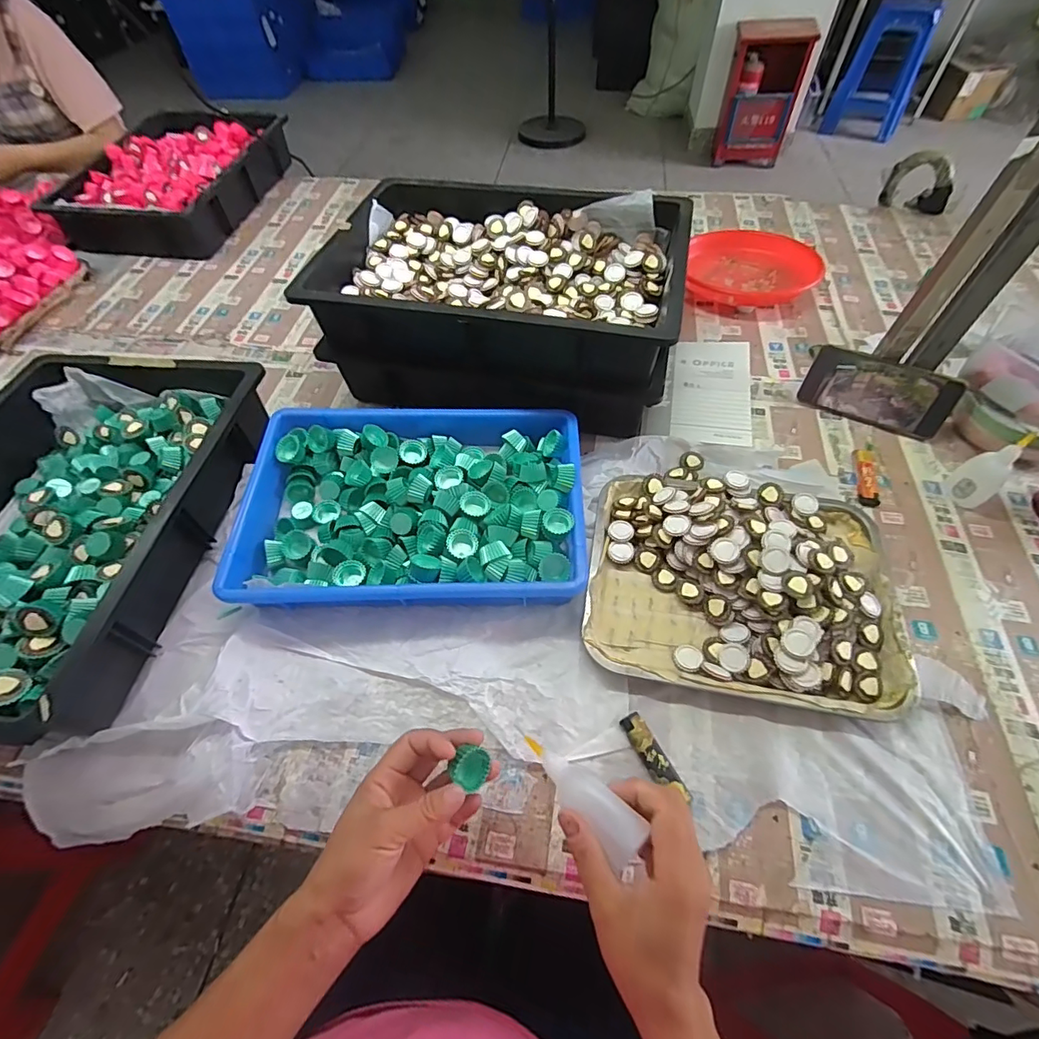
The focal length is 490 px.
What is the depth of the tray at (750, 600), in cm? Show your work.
Edges: (584, 606), (916, 669)
True span across the line of sight: about 35.3 cm
Apparent span = sqrt((916 - 584)^2 + (669 - 606)^2) = 338 px
Depth = focal length * true span / apparent span = 490 * 35.3 / 338 = 51.2 cm
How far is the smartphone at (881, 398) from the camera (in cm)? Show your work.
Edges: (808, 369), (952, 414)
True span across the line of sight: about 19.1 cm
Apparent span = sqrt((952 - 808)^2 + (414 - 369)^2) = 151 px
Depth = focal length * true span / apparent span = 490 * 19.1 / 151 = 62.0 cm
